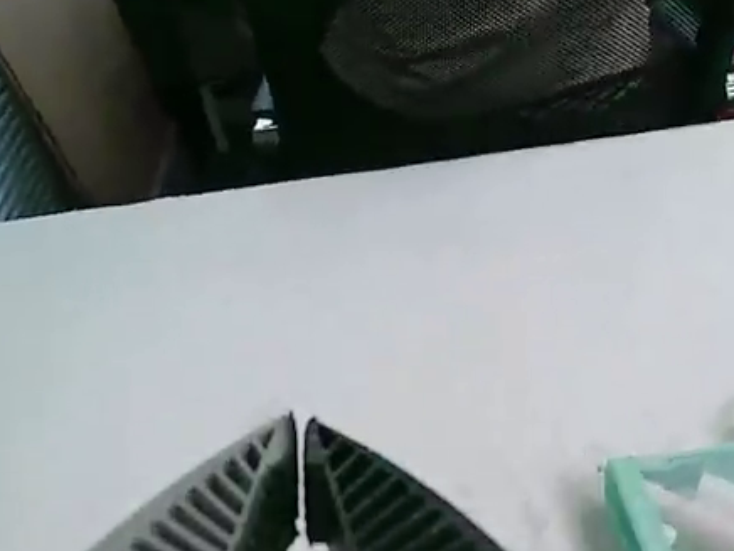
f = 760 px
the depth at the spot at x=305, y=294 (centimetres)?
About 39.0 cm
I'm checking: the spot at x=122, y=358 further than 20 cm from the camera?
Yes
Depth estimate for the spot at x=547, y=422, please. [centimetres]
About 30.6 cm
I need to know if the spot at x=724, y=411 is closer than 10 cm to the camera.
No
